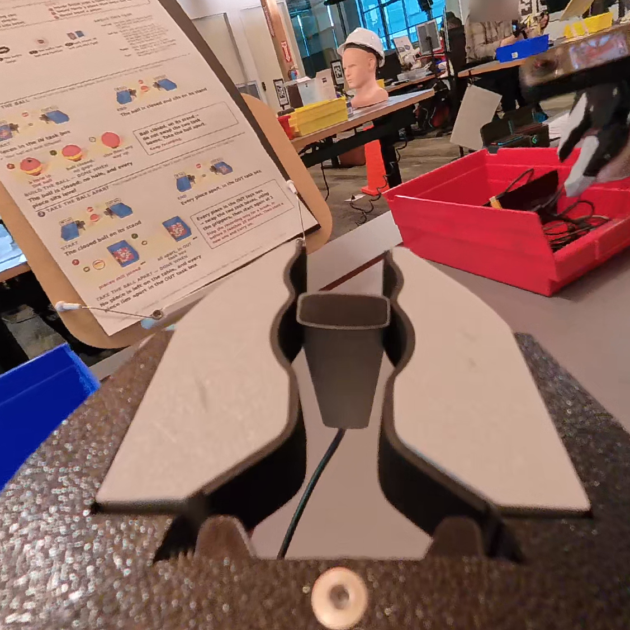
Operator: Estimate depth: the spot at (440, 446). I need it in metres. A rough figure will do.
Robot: Depth: 0.07 metres.
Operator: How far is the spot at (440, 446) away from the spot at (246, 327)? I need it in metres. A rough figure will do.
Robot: Looks like 0.05 metres.
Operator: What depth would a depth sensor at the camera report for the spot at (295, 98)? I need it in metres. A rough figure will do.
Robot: Close to 2.92 metres.
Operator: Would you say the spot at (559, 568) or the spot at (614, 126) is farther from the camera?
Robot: The spot at (614, 126), it's more distant.
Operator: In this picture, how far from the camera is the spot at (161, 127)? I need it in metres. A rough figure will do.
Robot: Around 0.54 metres.
